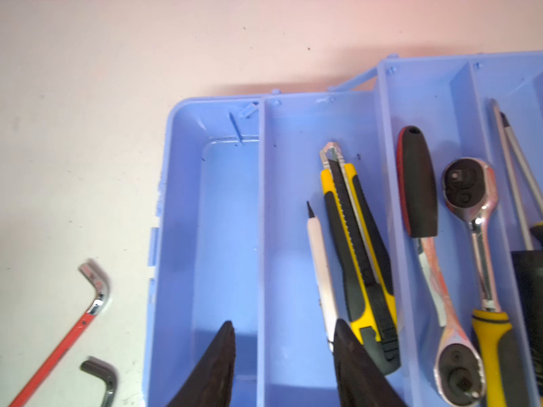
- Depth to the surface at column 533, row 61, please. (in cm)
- I'd say 14.5 centimeters.
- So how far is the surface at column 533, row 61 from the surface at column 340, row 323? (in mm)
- The distance is about 207 millimeters.
